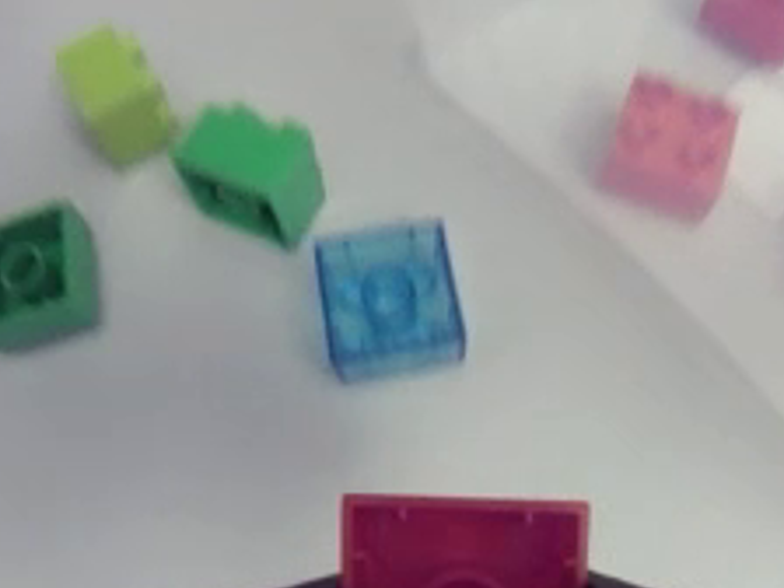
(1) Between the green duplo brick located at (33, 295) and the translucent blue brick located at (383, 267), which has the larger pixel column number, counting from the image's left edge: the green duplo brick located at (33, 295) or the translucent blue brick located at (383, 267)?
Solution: The translucent blue brick
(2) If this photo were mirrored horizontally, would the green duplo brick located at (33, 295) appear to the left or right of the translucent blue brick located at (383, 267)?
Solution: Right
